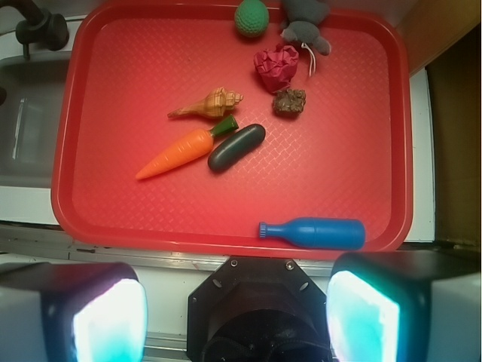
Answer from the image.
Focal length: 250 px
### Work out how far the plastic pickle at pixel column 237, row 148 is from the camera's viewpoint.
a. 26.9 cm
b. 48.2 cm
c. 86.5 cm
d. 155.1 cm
a

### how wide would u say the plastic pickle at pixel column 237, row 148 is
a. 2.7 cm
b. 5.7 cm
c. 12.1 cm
a

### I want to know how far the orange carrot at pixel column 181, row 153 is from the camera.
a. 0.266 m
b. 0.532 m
a

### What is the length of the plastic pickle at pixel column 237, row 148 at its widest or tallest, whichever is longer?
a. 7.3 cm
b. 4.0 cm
a

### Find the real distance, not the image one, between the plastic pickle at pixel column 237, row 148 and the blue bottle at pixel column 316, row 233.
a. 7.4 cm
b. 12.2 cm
b

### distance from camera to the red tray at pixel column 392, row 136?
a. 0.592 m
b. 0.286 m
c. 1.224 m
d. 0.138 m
b

